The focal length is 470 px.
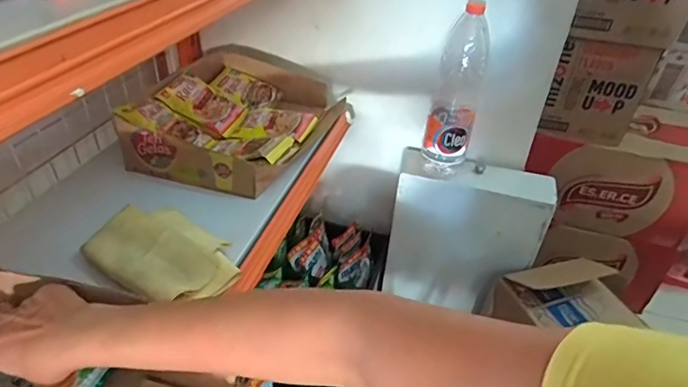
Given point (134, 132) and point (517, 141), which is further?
point (517, 141)

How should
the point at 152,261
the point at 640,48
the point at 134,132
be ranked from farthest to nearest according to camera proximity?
the point at 640,48 > the point at 134,132 > the point at 152,261

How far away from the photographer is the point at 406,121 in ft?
3.374

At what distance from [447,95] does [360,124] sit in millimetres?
226

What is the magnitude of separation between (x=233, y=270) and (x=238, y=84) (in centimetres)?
50.9

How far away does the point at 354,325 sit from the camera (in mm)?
315

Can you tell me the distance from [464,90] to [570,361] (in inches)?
29.66

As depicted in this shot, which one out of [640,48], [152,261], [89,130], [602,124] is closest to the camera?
[152,261]

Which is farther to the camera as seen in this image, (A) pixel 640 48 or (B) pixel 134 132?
(A) pixel 640 48

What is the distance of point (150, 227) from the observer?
60.7 centimetres

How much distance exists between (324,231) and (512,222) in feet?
1.493

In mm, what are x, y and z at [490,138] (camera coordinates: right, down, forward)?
(303, -115, 975)

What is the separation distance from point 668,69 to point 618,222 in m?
0.443

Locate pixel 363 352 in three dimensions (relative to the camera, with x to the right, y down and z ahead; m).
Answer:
(0.013, 0.105, 0.310)

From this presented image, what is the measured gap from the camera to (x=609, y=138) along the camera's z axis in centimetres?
108.0

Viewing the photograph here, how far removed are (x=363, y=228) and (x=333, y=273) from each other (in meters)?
0.236

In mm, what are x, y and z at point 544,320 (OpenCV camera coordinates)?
(381, 240, 893)

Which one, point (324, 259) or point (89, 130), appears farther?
point (324, 259)

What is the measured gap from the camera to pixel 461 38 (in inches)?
32.89

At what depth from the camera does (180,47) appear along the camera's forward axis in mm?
1012

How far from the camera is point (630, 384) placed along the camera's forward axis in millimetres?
184

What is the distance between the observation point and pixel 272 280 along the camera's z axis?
985mm

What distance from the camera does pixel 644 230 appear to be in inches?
46.14
